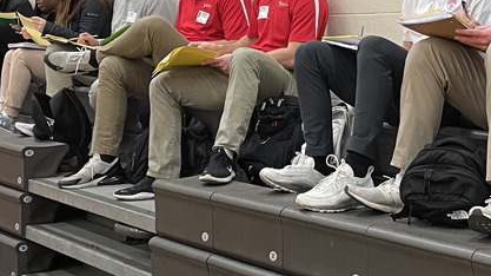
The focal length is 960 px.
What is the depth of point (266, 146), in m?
3.441
